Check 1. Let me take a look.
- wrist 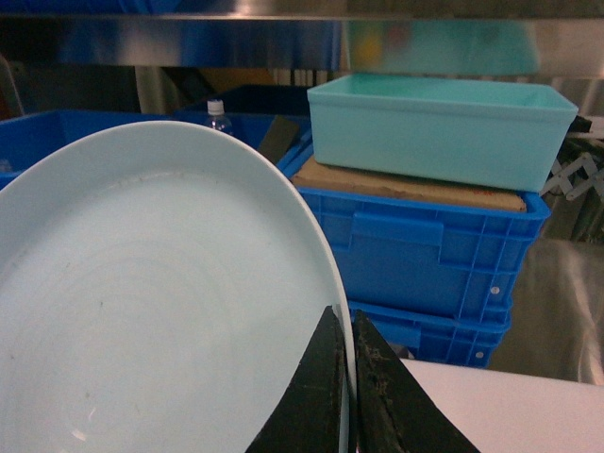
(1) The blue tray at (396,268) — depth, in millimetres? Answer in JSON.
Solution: {"answer_mm": 478}
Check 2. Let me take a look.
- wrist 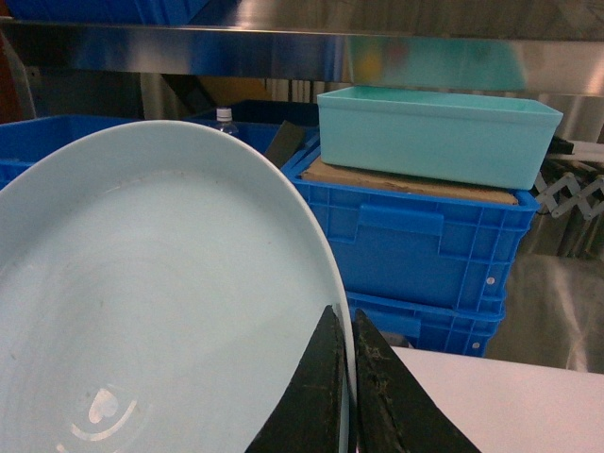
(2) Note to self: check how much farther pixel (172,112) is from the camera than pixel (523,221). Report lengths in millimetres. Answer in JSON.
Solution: {"answer_mm": 998}
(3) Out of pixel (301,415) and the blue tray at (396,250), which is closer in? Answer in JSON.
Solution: {"answer": "pixel (301,415)"}
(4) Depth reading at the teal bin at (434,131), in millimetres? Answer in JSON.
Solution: {"answer_mm": 505}
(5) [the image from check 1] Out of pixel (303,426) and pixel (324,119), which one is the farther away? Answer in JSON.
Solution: {"answer": "pixel (324,119)"}
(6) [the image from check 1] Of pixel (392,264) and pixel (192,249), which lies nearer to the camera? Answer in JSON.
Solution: {"answer": "pixel (192,249)"}
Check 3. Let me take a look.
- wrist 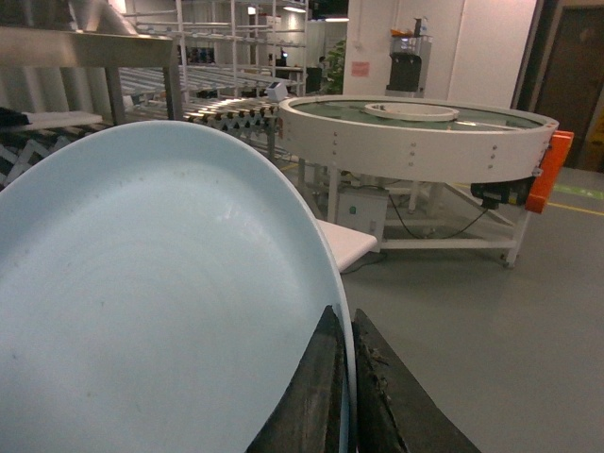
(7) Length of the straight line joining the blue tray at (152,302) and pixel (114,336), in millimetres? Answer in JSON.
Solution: {"answer_mm": 18}
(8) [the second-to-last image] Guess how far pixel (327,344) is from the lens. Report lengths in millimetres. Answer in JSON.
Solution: {"answer_mm": 81}
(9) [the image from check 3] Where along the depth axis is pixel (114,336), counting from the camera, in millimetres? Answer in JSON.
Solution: {"answer_mm": 131}
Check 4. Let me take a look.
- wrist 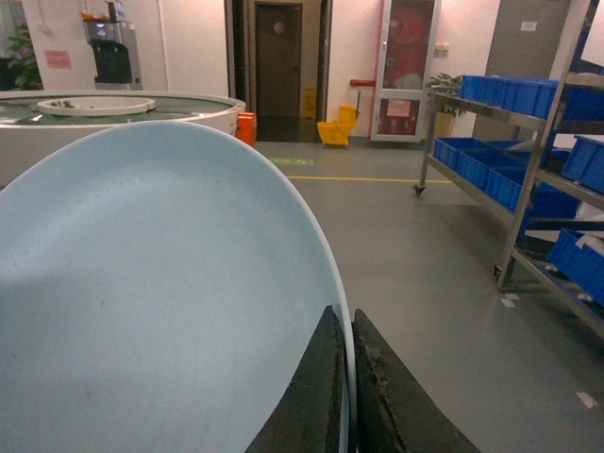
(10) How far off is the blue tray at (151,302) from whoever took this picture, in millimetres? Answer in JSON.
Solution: {"answer_mm": 132}
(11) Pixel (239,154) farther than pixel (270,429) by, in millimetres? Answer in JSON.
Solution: {"answer_mm": 61}
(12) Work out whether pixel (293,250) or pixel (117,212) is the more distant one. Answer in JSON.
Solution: {"answer": "pixel (117,212)"}
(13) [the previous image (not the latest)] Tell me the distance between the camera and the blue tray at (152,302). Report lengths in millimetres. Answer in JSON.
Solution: {"answer_mm": 131}
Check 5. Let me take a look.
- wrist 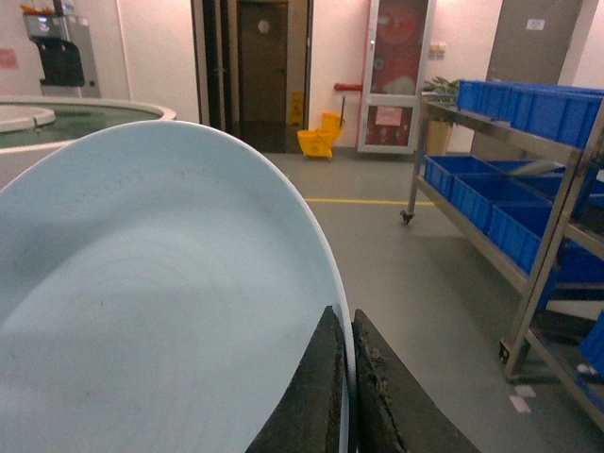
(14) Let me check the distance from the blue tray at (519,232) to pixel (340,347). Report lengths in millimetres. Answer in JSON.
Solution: {"answer_mm": 1689}
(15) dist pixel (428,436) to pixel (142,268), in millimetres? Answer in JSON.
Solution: {"answer_mm": 114}
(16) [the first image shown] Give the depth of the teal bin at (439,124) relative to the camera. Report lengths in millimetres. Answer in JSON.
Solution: {"answer_mm": 458}
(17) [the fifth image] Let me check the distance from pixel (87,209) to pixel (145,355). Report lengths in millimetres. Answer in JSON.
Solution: {"answer_mm": 64}
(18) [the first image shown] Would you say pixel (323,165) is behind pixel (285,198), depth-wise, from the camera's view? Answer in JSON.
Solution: {"answer": true}
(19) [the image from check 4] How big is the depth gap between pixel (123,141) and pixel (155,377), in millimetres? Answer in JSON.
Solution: {"answer_mm": 21}
